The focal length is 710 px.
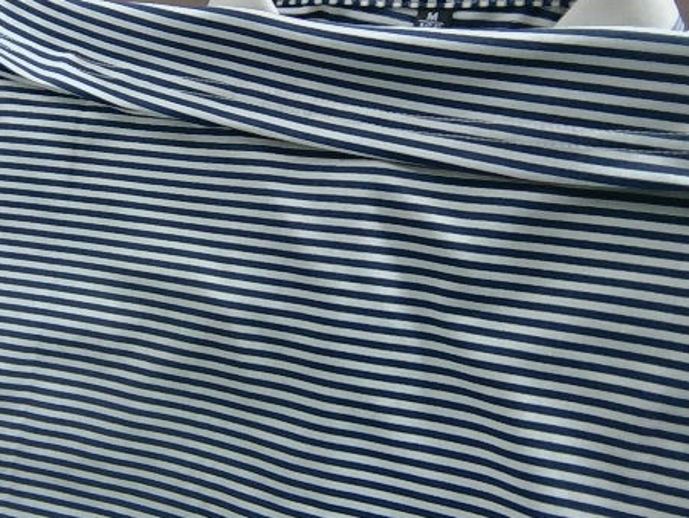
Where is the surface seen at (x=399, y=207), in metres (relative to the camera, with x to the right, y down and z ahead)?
(0.021, -0.020, 0.277)

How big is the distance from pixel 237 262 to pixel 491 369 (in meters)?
0.109

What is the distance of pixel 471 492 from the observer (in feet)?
0.881

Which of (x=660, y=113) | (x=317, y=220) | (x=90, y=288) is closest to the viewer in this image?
(x=660, y=113)

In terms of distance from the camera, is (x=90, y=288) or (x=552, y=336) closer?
(x=552, y=336)

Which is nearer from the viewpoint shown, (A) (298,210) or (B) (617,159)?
(B) (617,159)

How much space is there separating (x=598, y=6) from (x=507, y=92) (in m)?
0.045

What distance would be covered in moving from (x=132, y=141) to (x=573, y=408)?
0.212m

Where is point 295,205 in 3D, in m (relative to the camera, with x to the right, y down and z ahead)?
(-0.020, -0.022, 0.287)

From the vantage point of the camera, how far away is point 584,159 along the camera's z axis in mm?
258

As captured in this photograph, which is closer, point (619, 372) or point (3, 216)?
point (619, 372)

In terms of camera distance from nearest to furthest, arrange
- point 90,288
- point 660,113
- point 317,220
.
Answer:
point 660,113, point 317,220, point 90,288

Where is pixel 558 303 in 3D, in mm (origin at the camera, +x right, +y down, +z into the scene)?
(77, 16, 264)

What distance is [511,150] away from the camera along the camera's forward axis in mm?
264

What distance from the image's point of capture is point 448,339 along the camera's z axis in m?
0.273

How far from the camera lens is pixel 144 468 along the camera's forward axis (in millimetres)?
308

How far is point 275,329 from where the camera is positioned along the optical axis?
11.31 inches

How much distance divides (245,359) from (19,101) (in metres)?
0.168

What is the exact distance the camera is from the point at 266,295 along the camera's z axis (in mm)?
287

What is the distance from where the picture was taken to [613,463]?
0.258 meters

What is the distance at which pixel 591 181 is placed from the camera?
0.257 metres

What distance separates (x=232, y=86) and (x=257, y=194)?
0.156 ft

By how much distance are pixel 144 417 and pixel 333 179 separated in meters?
0.134
